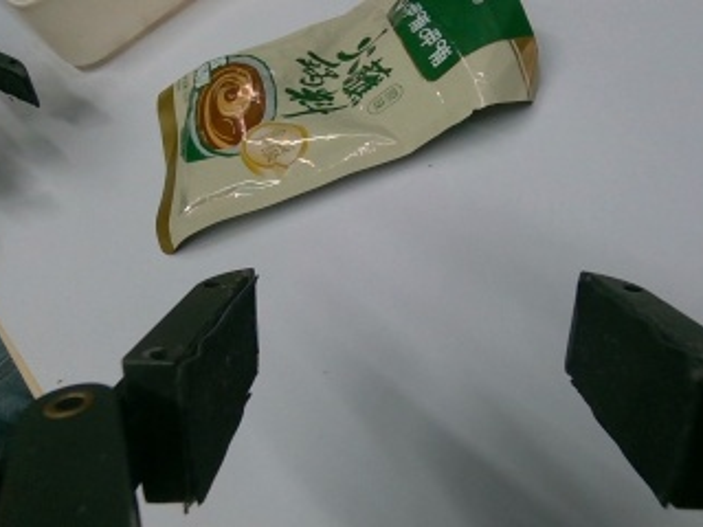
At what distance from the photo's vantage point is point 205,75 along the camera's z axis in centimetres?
23.9

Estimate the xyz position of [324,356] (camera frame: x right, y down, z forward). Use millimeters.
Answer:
(-9, 31, 157)

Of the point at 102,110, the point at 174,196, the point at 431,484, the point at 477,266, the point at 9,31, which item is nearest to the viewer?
the point at 431,484

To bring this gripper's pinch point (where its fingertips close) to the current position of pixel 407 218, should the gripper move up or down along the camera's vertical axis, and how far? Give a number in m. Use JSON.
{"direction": "up", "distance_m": 0.023}

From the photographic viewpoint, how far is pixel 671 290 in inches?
5.19

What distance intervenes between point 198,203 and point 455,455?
141 millimetres

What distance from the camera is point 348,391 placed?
0.15m

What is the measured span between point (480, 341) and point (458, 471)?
0.04 meters

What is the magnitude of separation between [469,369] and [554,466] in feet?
0.11

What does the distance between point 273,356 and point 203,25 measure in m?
0.27

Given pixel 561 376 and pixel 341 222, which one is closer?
pixel 561 376

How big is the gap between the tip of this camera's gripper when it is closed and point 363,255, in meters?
0.06

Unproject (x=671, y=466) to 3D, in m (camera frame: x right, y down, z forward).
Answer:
(0.046, 0.029, 0.067)

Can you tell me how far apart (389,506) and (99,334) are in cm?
13.7

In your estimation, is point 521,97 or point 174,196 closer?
point 521,97

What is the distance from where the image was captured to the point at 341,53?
228 mm

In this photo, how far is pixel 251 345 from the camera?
0.308 feet

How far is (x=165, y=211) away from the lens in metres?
0.22

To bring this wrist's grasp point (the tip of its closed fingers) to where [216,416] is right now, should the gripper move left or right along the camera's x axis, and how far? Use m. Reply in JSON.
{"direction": "left", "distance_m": 0.034}

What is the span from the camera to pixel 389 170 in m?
0.19

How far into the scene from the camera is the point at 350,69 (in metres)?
0.22

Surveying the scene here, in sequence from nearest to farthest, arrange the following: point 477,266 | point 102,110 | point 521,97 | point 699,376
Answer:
point 699,376 < point 477,266 < point 521,97 < point 102,110

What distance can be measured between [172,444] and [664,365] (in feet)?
0.23

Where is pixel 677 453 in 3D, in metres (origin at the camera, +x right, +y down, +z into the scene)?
(0.046, 0.027, 0.066)

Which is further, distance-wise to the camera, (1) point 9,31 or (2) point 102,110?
(1) point 9,31

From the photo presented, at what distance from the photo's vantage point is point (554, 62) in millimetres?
197

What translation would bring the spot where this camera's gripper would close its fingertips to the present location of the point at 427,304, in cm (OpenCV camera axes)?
(1.2, 0.7, 4.3)
